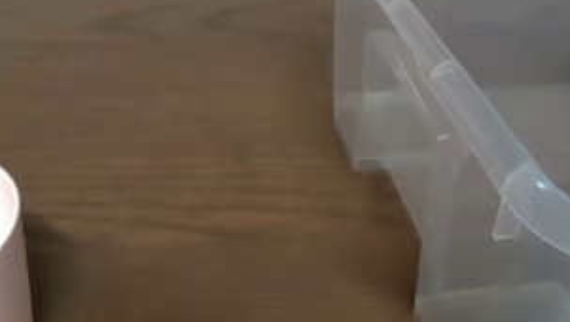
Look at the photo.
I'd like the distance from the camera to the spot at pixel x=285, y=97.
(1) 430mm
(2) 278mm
1
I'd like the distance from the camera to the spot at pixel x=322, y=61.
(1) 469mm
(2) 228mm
1
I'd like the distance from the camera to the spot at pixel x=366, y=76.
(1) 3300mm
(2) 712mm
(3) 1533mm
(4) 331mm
4
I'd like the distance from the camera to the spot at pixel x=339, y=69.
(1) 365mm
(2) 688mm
1
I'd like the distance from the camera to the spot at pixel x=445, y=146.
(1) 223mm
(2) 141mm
1
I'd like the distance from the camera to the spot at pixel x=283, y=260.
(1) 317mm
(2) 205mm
1
